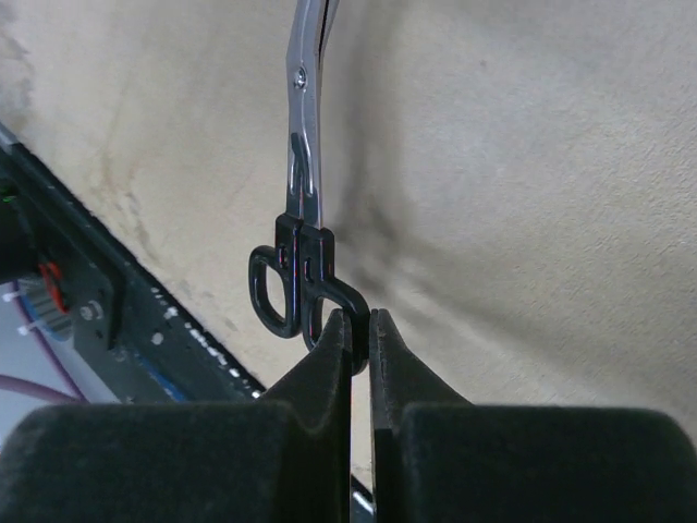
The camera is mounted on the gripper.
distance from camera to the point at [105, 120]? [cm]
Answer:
24.8
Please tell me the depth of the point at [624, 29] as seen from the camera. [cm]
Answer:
10.7
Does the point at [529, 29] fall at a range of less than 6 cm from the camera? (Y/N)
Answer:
N
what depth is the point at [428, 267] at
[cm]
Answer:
16.1
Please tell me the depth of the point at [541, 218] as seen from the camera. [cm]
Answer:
13.3
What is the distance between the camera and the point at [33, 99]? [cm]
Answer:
28.7
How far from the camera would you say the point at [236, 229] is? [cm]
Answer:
21.5
